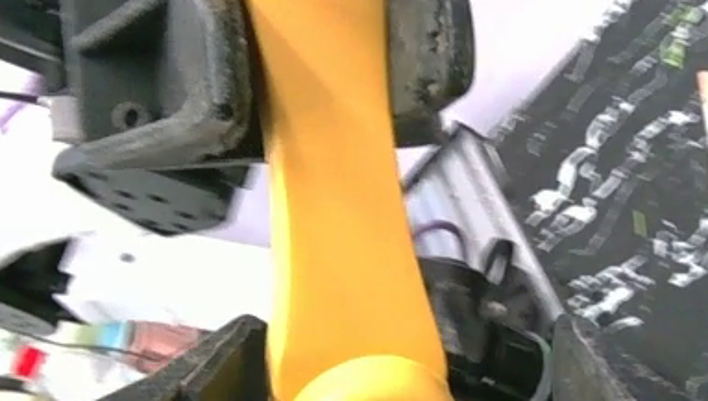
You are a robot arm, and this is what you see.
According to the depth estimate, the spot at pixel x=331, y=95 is 11 cm from the camera.
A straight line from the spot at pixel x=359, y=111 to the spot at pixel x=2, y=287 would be 43 cm long.
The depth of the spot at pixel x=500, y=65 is 76 cm.
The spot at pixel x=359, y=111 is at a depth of 11 cm.
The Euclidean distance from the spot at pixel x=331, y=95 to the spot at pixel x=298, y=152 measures 1 cm.
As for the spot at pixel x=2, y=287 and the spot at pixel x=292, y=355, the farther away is the spot at pixel x=2, y=287.
